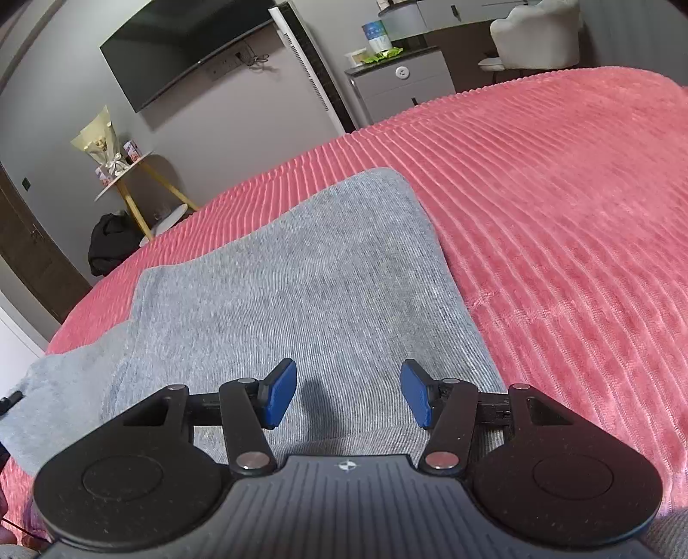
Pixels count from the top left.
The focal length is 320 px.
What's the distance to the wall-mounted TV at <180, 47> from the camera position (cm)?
around 119.6 cm
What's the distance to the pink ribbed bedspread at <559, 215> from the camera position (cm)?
around 19.7 cm
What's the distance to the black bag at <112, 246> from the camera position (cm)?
around 175.1 cm
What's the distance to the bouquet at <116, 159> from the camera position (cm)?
around 137.2 cm
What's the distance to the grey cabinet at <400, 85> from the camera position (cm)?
around 119.9 cm
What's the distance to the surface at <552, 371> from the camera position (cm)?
around 13.1 cm
